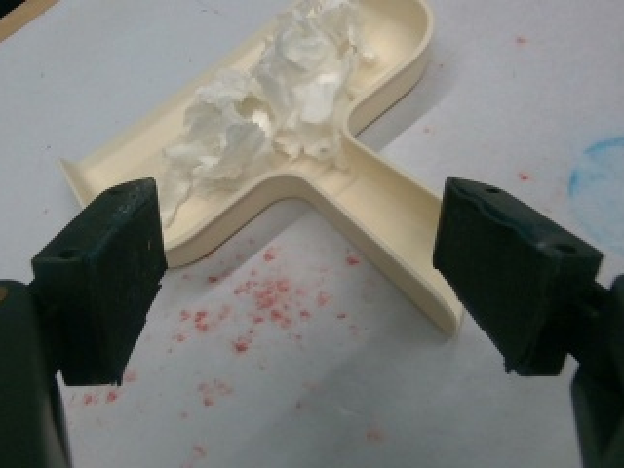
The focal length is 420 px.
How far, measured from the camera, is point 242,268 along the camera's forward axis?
167 mm

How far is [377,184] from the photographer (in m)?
0.17

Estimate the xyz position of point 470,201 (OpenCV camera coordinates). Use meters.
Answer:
(0.036, -0.007, 0.098)

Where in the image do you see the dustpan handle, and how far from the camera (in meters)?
(392, 229), 0.161 meters

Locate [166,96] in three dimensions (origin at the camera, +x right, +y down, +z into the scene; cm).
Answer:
(-8.1, -7.7, 23.0)

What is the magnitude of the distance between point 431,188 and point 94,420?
15.3 centimetres

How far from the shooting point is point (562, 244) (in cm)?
8.0

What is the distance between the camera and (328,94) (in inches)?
7.01

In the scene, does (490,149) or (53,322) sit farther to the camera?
(490,149)

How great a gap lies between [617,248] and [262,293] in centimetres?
11.8

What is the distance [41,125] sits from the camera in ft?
0.80

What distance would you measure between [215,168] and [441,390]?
11.5 cm

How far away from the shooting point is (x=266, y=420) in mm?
137

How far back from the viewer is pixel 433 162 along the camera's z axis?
0.17 metres

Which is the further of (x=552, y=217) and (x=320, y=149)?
(x=320, y=149)

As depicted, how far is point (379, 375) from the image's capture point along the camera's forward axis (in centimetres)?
13.7

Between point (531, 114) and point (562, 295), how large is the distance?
0.382 ft

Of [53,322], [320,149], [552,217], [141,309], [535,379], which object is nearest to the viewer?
[53,322]
